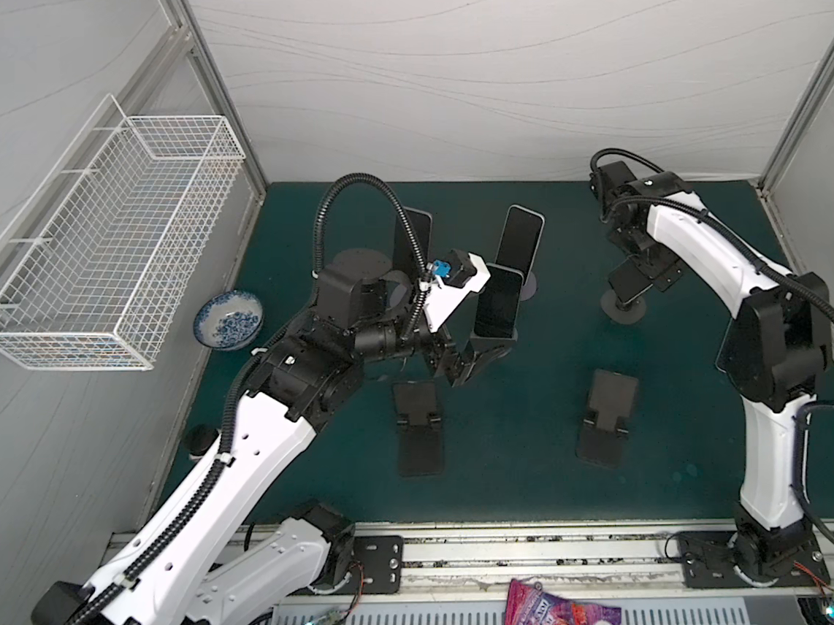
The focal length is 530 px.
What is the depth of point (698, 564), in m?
0.749
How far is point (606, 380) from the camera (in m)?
0.817
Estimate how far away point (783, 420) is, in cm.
58.1
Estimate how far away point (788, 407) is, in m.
0.575
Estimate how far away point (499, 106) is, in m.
1.104
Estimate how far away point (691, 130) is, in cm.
116.0
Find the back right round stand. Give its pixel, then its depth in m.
(629, 312), 1.031 m
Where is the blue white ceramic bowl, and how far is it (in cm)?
(239, 314), 99.8 cm
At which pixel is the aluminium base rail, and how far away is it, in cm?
(618, 560), 76.9 cm
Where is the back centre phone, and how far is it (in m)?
(523, 230), 0.972 m
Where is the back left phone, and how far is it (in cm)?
(412, 239), 55.1 cm
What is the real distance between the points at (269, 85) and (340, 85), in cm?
14.4
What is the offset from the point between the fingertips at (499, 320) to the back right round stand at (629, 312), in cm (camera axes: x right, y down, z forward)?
25.4, 4.5, 36.3
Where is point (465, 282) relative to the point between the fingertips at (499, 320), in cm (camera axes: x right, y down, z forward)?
-3.6, -5.6, -9.9
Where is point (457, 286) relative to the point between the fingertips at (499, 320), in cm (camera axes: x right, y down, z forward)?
-4.5, -5.2, -9.8
